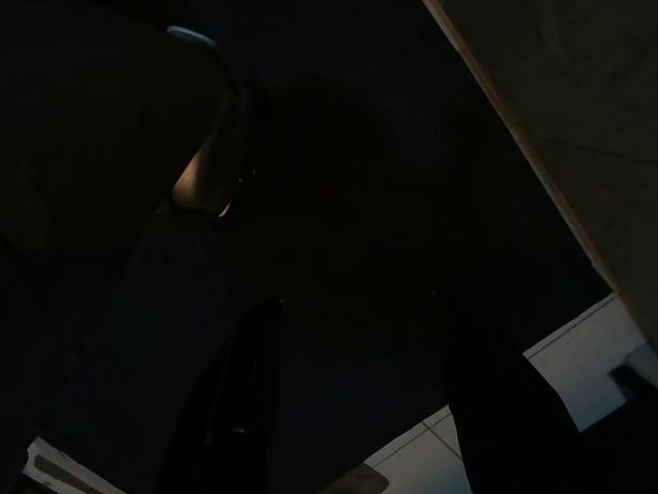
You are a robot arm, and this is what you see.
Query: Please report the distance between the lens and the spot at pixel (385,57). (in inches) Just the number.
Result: 21.4
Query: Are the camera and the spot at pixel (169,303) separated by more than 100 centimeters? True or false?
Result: False
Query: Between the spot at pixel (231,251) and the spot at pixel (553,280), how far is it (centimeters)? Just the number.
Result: 47.7
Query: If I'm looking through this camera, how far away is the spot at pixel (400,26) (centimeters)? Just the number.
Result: 52.7
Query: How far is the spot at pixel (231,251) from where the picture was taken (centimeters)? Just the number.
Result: 58.6
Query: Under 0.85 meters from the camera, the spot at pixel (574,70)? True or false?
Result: True
